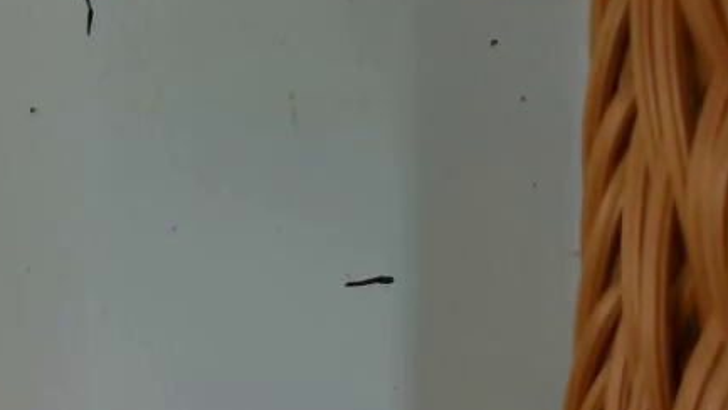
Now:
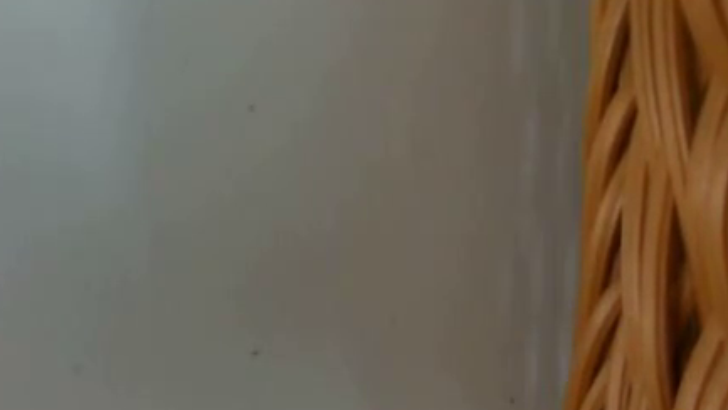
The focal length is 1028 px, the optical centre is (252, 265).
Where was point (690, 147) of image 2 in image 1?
moved
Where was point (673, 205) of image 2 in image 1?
moved
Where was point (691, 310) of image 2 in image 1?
on the gripper
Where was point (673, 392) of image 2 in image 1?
on the gripper
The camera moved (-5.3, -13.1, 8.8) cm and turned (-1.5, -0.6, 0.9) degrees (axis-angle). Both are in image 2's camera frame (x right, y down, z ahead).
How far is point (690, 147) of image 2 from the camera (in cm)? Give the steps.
Match in image 1: it moved, so can't triangulate
Estimated depth ≈ 10.2 cm
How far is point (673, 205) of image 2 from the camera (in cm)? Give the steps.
Match in image 1: it moved, so can't triangulate
Estimated depth ≈ 10.6 cm
